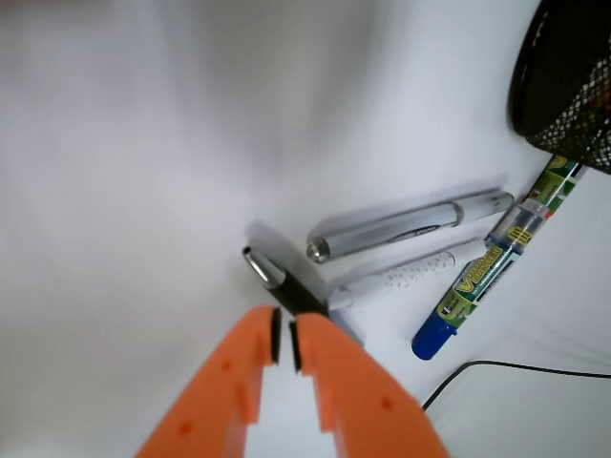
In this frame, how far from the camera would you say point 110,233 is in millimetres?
66

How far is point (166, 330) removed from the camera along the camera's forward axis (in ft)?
0.295

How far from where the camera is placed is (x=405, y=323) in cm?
21.1

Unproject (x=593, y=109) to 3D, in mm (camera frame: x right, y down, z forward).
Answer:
(101, -46, 118)

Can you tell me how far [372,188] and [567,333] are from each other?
0.643m

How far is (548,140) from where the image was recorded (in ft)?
0.451

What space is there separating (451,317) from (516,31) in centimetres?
16.9

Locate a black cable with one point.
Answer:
[534,368]

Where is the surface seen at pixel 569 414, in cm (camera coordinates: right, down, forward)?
(47.6, 33.8, 60.4)

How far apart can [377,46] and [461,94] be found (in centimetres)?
4.8

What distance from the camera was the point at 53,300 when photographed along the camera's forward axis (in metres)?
0.067

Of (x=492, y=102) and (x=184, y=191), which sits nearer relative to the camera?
(x=184, y=191)

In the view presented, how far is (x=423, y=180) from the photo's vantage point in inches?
5.04

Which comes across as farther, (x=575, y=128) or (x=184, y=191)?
(x=575, y=128)

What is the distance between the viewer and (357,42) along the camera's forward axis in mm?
76

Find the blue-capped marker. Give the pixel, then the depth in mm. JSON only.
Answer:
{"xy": [493, 267], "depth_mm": 207}

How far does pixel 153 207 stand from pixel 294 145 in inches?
1.40

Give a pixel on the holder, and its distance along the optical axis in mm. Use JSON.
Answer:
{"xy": [567, 85], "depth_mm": 119}

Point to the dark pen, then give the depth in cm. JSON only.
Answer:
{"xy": [286, 287], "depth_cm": 9.8}

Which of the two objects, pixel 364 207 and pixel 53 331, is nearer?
pixel 53 331

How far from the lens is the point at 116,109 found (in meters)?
0.055
